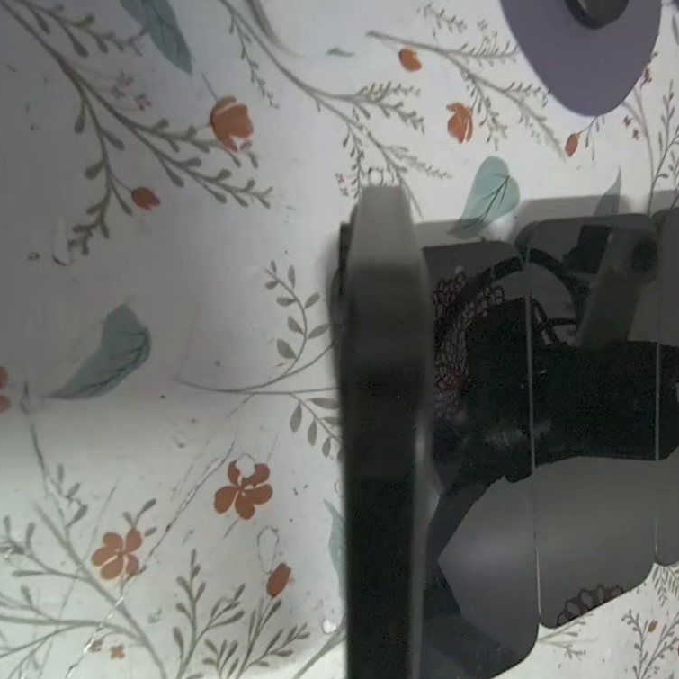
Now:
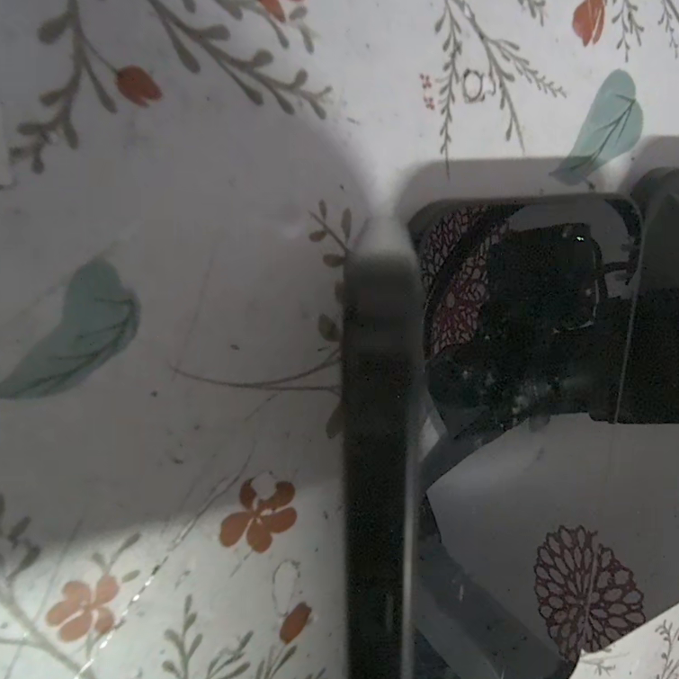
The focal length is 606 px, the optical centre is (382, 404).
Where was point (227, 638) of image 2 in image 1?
[225, 588]
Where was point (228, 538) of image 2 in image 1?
[221, 506]
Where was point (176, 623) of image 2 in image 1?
[185, 572]
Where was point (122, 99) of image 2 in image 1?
[136, 207]
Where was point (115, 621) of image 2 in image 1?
[140, 566]
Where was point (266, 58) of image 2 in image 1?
[227, 174]
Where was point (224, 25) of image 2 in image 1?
[198, 157]
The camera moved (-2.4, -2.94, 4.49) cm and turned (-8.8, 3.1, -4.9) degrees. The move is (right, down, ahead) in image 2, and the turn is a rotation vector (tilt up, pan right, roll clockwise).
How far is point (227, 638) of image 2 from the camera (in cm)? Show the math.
In image 1: (225, 588)
Lens distortion: small, but non-square pixels can throw off triangulation
Estimated depth: about 13.0 cm
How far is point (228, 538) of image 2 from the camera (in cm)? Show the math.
In image 1: (221, 506)
Lens distortion: small, but non-square pixels can throw off triangulation
Estimated depth: about 12.3 cm
